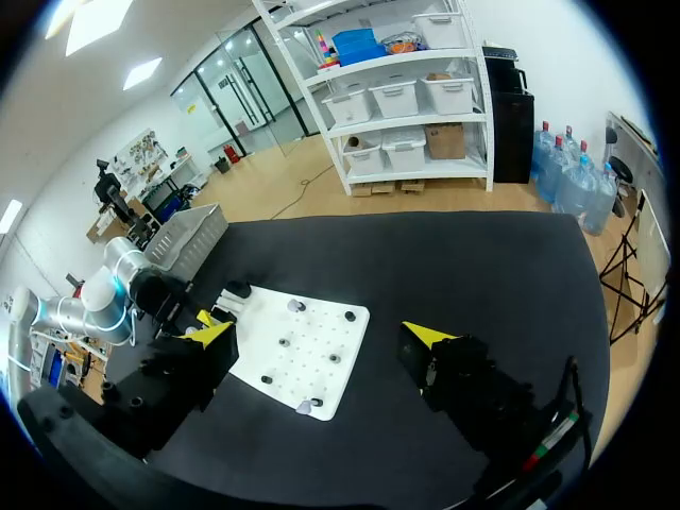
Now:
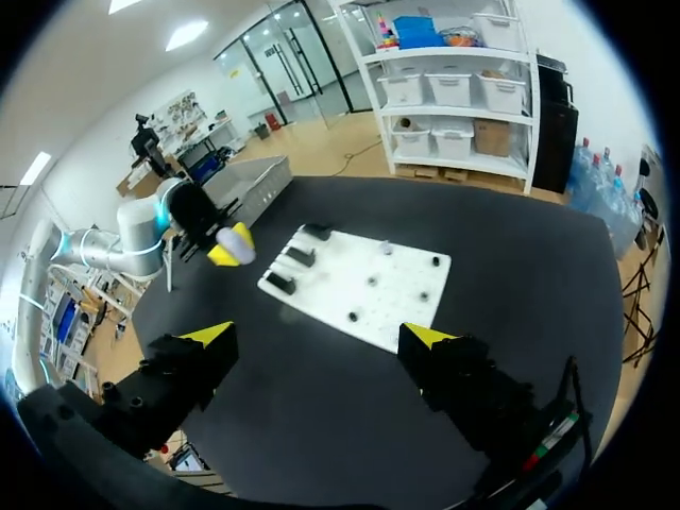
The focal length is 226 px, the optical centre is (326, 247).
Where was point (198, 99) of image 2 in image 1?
[158, 137]
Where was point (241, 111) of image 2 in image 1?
[201, 146]
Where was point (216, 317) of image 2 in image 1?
hidden
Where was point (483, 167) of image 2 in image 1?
[441, 173]
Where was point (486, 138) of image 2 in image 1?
[439, 143]
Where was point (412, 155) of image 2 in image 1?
[366, 173]
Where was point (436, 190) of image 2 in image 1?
[360, 225]
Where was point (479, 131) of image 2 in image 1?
[432, 137]
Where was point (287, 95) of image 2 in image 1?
[245, 124]
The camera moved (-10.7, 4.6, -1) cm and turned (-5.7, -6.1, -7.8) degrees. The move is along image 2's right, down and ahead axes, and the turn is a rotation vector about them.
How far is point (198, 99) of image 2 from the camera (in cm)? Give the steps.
In image 1: (158, 137)
Lens distortion: too large to triangulate
Depth ~ 304.3 cm
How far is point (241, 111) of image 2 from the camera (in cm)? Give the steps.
In image 1: (201, 146)
Lens distortion: too large to triangulate
Depth ~ 384.3 cm
